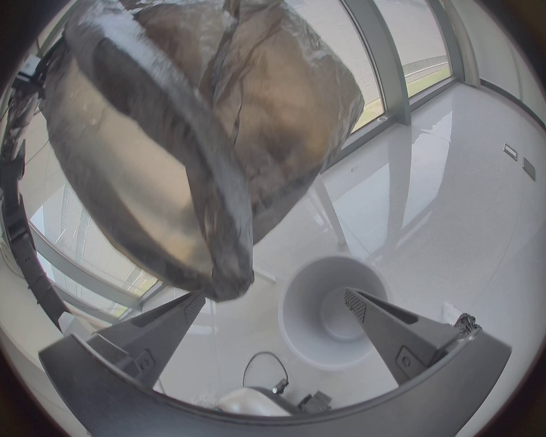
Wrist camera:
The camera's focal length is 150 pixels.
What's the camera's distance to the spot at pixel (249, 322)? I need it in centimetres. Around 55.1 cm.
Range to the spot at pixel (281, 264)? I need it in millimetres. 640 mm from the camera.
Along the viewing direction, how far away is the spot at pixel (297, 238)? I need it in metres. It's roughly 0.676 m from the lens.
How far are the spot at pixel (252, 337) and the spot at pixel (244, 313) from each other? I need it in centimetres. Roughly 11.6 cm.
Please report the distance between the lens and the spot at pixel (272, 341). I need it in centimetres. 45.6 cm or so.
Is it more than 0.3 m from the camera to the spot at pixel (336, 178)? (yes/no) Yes.
